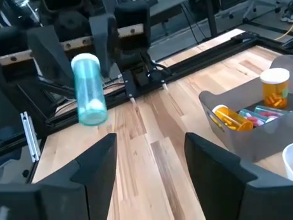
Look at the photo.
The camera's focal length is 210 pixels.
- Horizontal alignment with the upright amber bottle located at column 275, row 88 requires moving which way, left or right?
(a) right (b) left
- a
- Camera distance of the upright amber bottle located at column 275, row 88?
(a) 89.8 centimetres (b) 37.8 centimetres (c) 58.3 centimetres (d) 138.5 centimetres
- b
